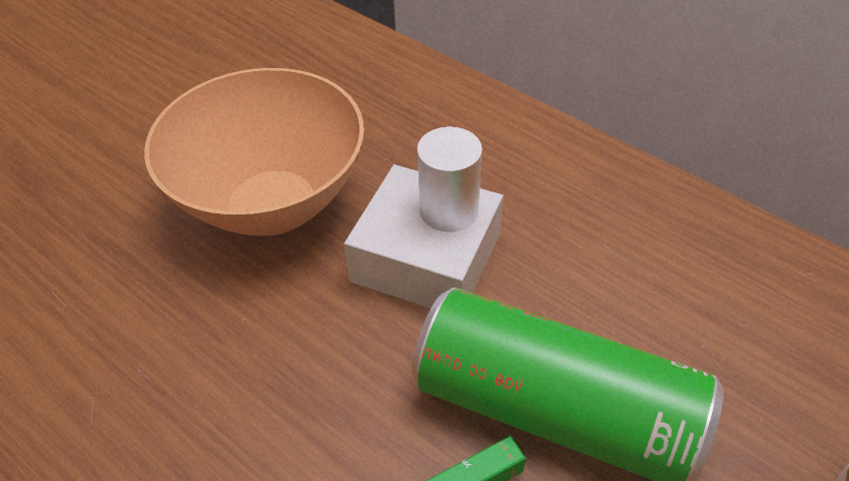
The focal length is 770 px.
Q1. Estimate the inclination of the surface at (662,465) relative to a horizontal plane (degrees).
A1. Around 74°

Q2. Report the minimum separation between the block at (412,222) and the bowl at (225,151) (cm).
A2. Around 1.7 cm

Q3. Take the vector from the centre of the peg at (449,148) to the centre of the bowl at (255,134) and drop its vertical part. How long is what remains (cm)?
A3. Around 11.5 cm

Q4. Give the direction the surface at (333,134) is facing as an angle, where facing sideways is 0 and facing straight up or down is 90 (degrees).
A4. Around 32°

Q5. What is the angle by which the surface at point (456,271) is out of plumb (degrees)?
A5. Around 90°

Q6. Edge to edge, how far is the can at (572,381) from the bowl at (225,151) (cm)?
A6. Around 8.5 cm

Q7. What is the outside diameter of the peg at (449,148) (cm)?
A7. Around 3.3 cm

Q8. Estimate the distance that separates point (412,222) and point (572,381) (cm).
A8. Around 13.0 cm

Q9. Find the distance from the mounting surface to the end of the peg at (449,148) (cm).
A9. Around 4.6 cm

